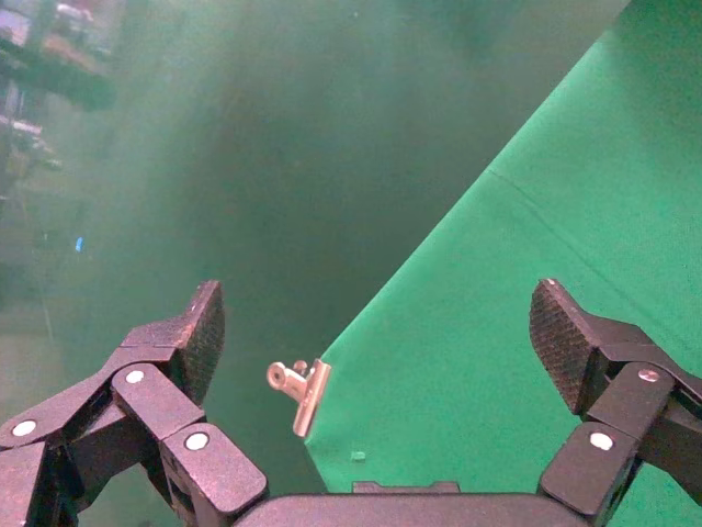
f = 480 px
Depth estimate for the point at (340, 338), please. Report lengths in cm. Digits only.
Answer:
43.9
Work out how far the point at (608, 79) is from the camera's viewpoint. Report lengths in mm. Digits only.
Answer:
308
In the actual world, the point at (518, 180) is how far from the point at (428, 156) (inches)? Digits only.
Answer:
3.4
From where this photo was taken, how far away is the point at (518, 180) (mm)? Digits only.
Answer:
343
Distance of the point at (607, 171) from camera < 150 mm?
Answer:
no
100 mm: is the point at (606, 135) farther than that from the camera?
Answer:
yes
